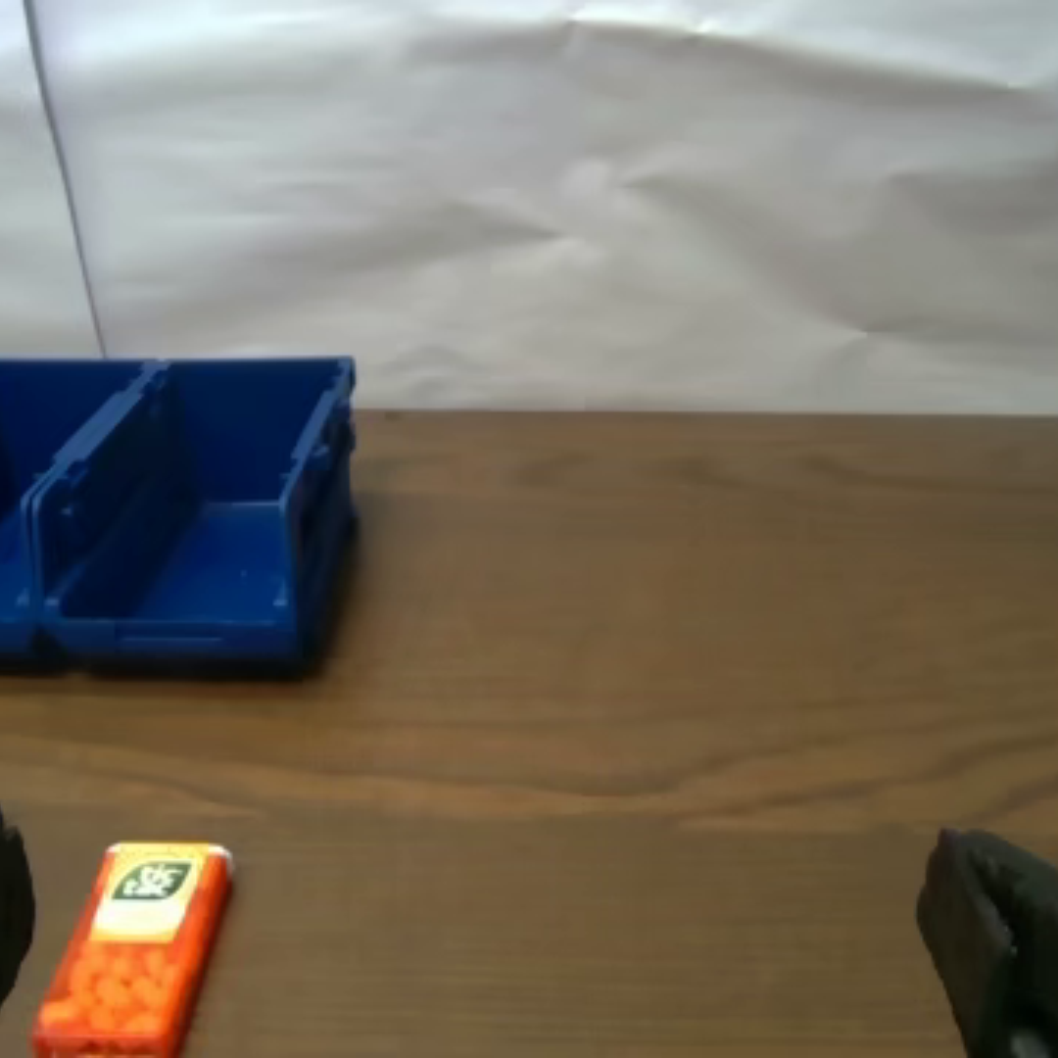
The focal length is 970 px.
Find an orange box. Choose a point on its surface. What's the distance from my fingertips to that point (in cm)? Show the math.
Where the fingertips would meet: at (488, 834), depth ≈ 9.9 cm
Orange box: at (121, 997), depth ≈ 24.8 cm
Forward = object depth − fingertip depth = 24.8 − 9.9 = 14.9 cm
Right of the fingertips ≈ -9.5 cm
Down from the fingertips ≈ 8.9 cm
Straight-line distance = √(forward² + right² + down²) = √(14.9² + (-9.5)² + 8.9²) = 19.8 cm
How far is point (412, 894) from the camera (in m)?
0.294
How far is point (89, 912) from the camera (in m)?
0.272
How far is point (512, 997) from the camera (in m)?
0.264
